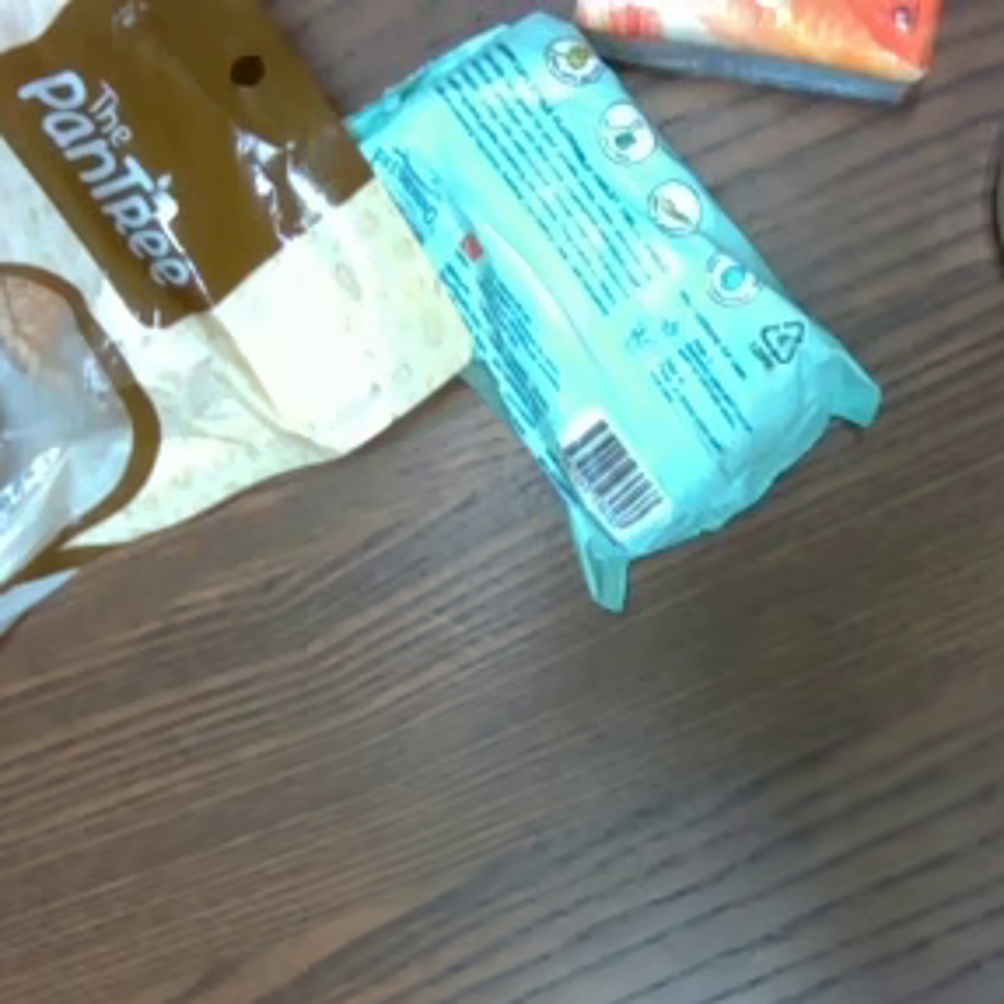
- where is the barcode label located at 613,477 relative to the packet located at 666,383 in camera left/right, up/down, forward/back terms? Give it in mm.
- left 11 mm / down 20 mm / forward 8 mm
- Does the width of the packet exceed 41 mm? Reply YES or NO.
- YES
